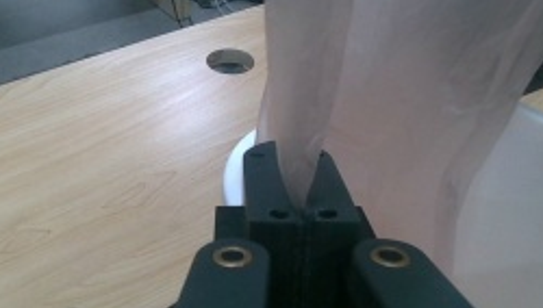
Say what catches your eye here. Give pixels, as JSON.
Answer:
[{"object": "film", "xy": [426, 57]}]

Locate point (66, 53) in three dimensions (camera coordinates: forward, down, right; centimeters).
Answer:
(154.8, -34.4, -70.0)

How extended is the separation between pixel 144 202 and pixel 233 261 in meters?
0.272

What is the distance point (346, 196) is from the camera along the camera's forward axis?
0.293 feet

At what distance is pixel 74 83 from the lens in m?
0.428

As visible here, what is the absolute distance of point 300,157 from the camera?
0.094 m

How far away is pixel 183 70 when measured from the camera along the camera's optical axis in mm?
462

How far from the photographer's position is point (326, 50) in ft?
0.286

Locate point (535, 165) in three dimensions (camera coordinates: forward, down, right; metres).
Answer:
(0.187, 0.005, 0.100)

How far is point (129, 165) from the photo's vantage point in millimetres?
357

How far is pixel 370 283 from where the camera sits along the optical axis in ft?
0.225

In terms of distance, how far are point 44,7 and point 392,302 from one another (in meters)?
2.022

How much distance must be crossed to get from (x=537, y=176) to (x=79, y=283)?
0.247 meters

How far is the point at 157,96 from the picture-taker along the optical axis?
0.426 meters

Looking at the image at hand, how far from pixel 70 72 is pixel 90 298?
25.2 centimetres

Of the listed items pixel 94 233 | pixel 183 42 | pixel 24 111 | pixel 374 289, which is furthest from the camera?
pixel 183 42

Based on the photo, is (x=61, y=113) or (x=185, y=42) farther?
(x=185, y=42)

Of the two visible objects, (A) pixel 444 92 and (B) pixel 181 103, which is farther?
(B) pixel 181 103
